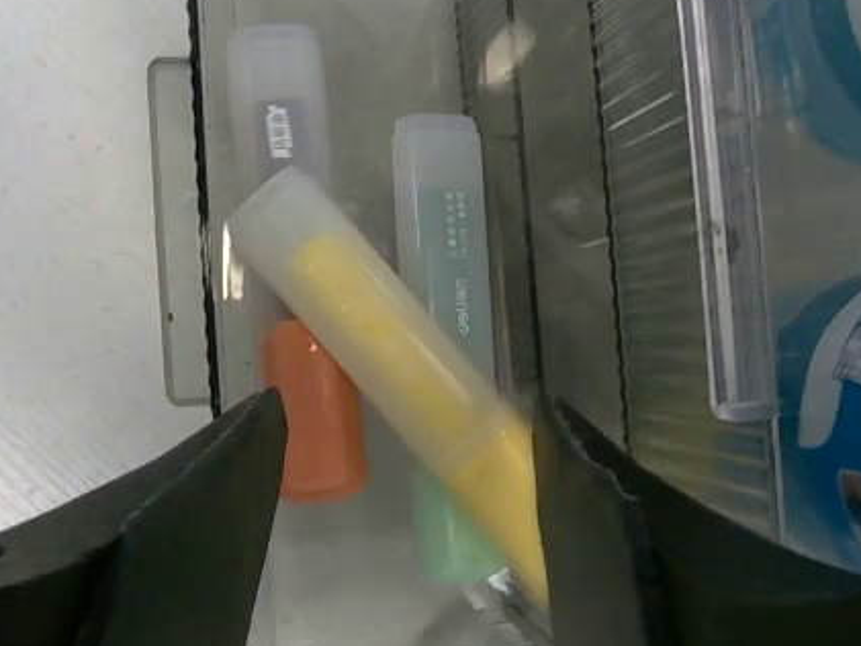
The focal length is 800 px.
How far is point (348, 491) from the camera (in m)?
0.196
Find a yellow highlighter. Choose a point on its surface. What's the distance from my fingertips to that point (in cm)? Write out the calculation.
Where the fingertips would meet: at (406, 414), depth ≈ 14.9 cm
Yellow highlighter: at (291, 236), depth ≈ 19.1 cm
Forward = object depth − fingertip depth = 19.1 − 14.9 = 4.2 cm
Right of the fingertips ≈ -2.9 cm
Down from the fingertips ≈ -3.8 cm
Total distance = √(forward² + right² + down²) = √(4.2² + (-2.9)² + (-3.8)²) = 6.4 cm
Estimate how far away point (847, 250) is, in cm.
16.9
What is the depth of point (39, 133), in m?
0.247
